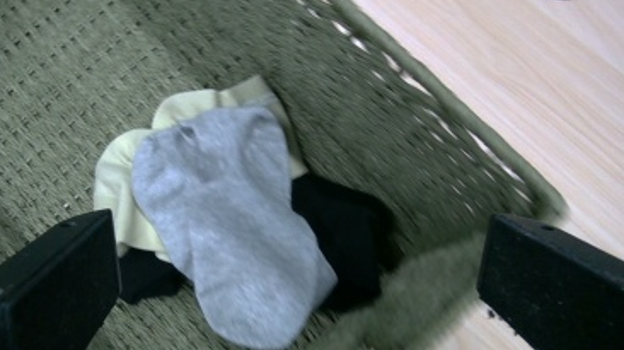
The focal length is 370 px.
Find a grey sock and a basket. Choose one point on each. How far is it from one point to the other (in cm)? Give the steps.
Grey sock: at (210, 173), depth ~ 21.7 cm
Basket: at (40, 72), depth ~ 28.3 cm
Offset in the image plane ~ 16.3 cm
Depth offset = 28.3 - 21.7 = 6.6 cm
Total distance = sqrt(offset in the image plane**2 + depth offset**2) = sqrt(16.3**2 + 6.6**2) = 17.6 cm
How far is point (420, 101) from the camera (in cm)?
16.1
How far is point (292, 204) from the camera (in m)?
0.237
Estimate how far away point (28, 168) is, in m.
0.271
